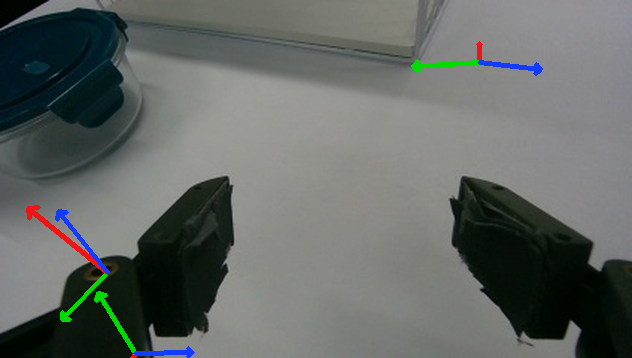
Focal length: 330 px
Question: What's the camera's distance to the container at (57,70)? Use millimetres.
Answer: about 212 mm

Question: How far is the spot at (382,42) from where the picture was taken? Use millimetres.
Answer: about 269 mm

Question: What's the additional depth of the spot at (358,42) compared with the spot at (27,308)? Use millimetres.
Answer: about 86 mm

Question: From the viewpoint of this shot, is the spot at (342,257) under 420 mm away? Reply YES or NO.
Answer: YES

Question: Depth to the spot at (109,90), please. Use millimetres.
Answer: about 224 mm

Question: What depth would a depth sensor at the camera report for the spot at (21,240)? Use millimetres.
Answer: about 220 mm

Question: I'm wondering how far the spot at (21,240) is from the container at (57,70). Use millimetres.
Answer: about 118 mm

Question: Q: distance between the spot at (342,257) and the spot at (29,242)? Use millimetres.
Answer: about 213 mm

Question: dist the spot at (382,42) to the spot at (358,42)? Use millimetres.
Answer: about 21 mm

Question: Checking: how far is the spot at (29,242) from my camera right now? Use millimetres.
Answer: about 219 mm

